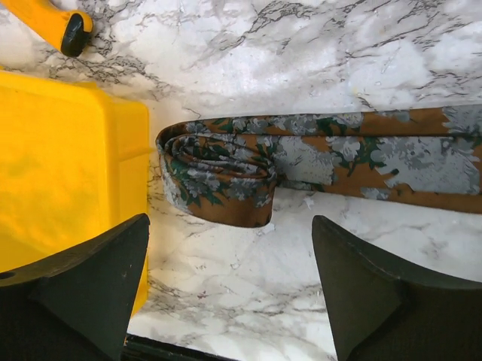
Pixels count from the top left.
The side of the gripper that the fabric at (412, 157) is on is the right.
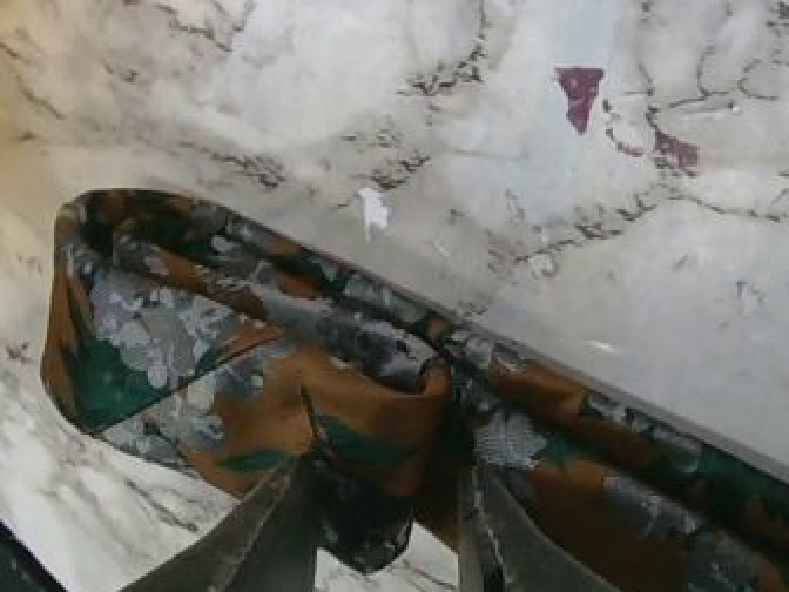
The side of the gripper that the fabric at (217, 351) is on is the left.
